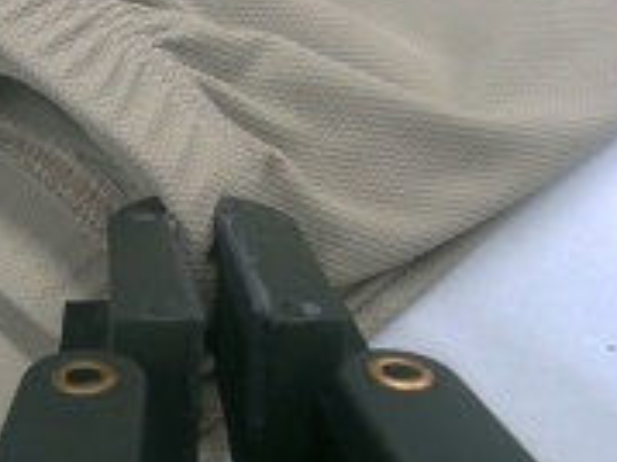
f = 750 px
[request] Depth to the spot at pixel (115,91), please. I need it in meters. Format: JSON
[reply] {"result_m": 0.109}
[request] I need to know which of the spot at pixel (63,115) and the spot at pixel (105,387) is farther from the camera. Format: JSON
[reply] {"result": "spot at pixel (63,115)"}
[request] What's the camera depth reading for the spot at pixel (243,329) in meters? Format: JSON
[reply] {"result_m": 0.083}
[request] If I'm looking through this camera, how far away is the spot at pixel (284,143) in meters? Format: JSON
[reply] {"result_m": 0.128}
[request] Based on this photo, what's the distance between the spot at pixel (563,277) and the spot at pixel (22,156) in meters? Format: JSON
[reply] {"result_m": 0.094}
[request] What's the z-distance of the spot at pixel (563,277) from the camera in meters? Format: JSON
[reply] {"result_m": 0.139}
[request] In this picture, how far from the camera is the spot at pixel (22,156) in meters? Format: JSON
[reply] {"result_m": 0.119}
